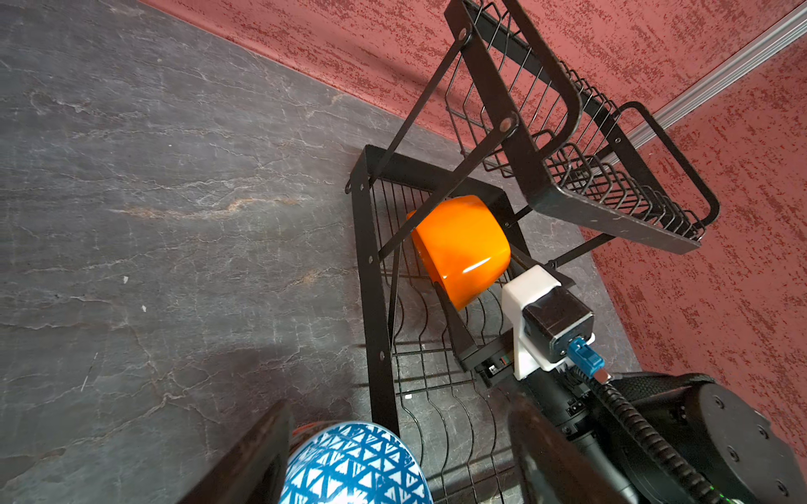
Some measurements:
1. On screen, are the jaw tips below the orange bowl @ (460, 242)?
yes
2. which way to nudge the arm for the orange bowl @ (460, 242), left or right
right
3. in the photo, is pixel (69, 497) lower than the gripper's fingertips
yes
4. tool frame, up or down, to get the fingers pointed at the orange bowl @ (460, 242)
down
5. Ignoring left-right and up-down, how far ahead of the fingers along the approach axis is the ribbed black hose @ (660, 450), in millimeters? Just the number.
34
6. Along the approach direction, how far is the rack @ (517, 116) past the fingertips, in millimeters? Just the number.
125
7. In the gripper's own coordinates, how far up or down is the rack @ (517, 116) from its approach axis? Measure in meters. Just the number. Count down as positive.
-0.078
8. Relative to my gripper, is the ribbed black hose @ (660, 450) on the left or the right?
right
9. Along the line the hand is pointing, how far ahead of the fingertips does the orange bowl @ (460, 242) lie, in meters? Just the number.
0.193
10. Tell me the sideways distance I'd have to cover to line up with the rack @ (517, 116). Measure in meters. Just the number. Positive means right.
0.071
